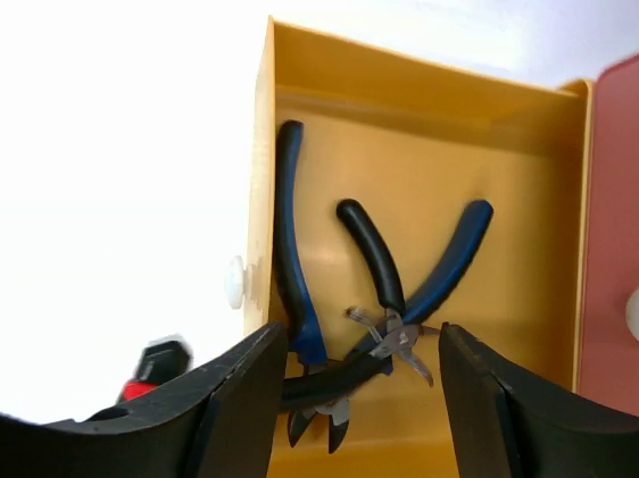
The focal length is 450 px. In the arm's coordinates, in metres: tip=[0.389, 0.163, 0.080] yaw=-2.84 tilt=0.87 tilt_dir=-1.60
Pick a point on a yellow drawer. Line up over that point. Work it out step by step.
Yellow drawer: pixel (500, 170)
Where the gripper would land: (315, 310)
Error right in the picture ≈ 0.110 m
Error up in the picture ≈ 0.071 m
Picture right, in the arm's axes = (cos(yaw), sin(yaw)) = (cos(-2.84), sin(-2.84)) = (-0.955, -0.297)
Picture up, in the arm's axes = (-sin(yaw), cos(yaw)) = (0.297, -0.955)
Move = error right · picture right + error up · picture up = 0.110 · (-0.955, -0.297) + 0.071 · (0.297, -0.955) = (-0.084, -0.100) m
New position = tip + move = (0.389, 0.163) + (-0.084, -0.100) = (0.305, 0.063) m
Length of the move = √((-0.084)² + (-0.100)²) = 0.131 m
Lined up to begin with (within 0.02 m)? 0.131 ≥ 0.02, so no
